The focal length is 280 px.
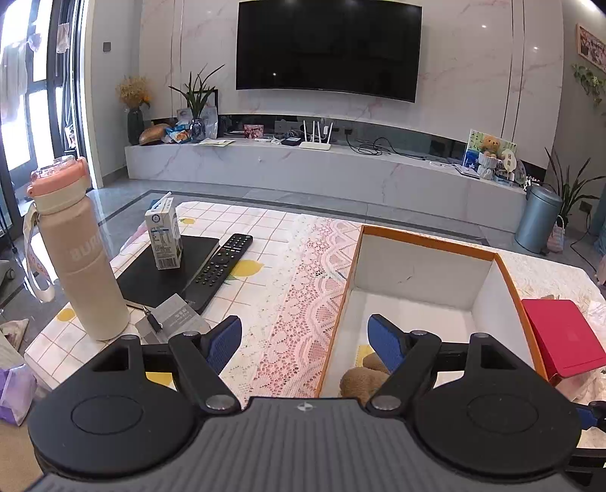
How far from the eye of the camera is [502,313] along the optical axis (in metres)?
0.276

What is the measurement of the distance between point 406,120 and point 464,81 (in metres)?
0.494

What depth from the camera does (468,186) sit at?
4.714ft

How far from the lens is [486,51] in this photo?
3.707ft

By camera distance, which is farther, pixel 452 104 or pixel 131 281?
pixel 452 104

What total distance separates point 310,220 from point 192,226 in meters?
0.253

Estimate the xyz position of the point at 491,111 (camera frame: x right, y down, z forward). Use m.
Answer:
(1.205, -0.908, 1.339)

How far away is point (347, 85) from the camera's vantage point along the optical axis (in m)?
1.446

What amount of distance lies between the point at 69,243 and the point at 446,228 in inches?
64.59

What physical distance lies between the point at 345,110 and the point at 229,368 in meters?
1.720

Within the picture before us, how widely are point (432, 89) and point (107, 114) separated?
7.929 feet

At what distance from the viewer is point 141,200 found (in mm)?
1648

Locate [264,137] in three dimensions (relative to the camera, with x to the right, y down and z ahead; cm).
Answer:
(-26.3, -78.2, 178.7)

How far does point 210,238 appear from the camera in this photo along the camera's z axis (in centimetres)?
50.4

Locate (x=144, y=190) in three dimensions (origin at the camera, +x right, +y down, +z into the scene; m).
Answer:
(-1.157, -0.452, 1.781)

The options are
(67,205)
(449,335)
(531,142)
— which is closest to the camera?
(67,205)

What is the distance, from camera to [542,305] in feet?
0.763

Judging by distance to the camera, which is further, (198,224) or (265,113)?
(265,113)

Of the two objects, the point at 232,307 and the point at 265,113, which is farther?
the point at 265,113

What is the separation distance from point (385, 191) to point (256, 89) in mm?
1097

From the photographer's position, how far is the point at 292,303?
390 mm

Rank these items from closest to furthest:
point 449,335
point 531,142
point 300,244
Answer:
point 449,335 → point 300,244 → point 531,142

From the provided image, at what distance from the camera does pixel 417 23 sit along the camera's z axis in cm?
111.3
